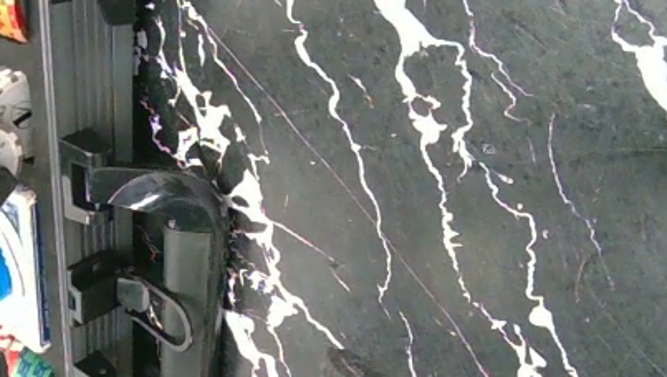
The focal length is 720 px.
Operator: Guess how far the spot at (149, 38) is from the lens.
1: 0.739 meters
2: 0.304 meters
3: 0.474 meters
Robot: 2
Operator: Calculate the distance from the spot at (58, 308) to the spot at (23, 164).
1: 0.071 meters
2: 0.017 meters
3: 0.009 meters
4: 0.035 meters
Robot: 1
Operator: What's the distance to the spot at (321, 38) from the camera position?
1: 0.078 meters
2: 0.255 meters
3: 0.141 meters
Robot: 2
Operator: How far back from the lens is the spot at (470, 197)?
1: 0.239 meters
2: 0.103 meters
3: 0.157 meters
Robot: 1
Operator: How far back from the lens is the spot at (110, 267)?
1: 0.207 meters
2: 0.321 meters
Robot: 2
